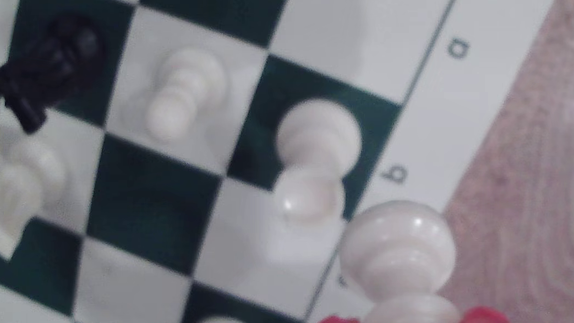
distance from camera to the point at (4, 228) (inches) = 6.3
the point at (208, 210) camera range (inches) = 7.5
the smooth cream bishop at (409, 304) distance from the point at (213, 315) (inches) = 4.4
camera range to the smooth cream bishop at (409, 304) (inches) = 4.2
